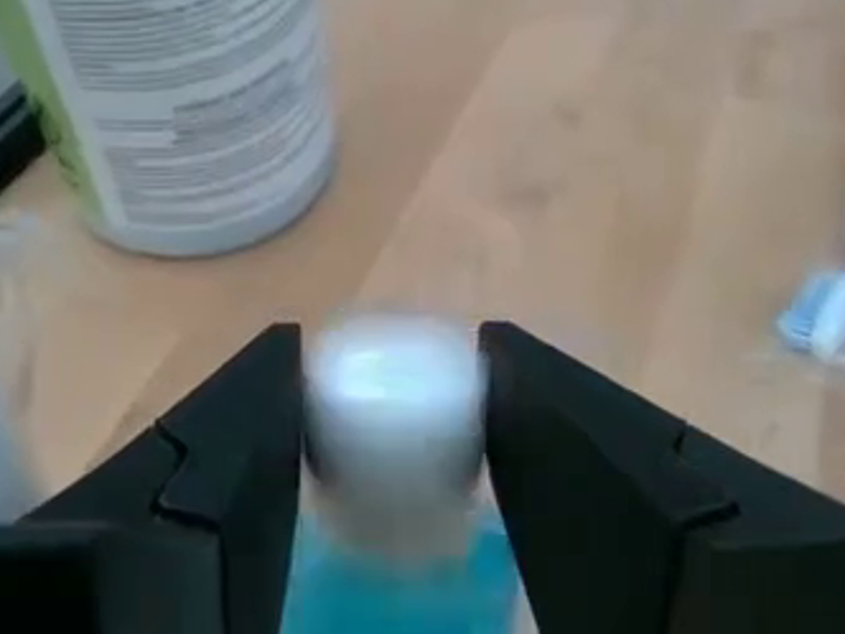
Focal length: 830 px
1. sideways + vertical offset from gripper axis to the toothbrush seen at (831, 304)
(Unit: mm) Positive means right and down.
[145, 56]
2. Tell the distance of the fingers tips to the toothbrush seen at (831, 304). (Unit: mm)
199
